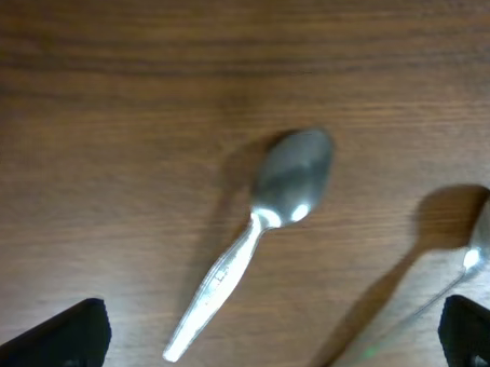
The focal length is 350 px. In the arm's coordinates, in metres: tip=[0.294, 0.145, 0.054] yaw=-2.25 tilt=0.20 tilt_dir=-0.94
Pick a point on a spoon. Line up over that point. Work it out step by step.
Spoon: pixel (294, 173)
Where the gripper would land: (268, 230)
Gap right in the image ≈ 0.010 m
Gap up in the image ≈ 0.027 m
Image right, in the arm's axes = (cos(yaw), sin(yaw)) = (cos(-2.25), sin(-2.25)) = (-0.628, -0.778)
Image up, in the arm's axes = (-sin(yaw), cos(yaw)) = (0.778, -0.628)
Move = gap right · image right + gap up · image up = 0.010 · (-0.628, -0.778) + 0.027 · (0.778, -0.628) = (0.015, -0.025) m
Goal = tip + move = (0.294, 0.145) + (0.015, -0.025) = (0.309, 0.120) m
Length of the move = √(0.015² + (-0.025)²) = 0.029 m
Lined up before the move (within 0.02 m)? 0.029 ≥ 0.02, so no
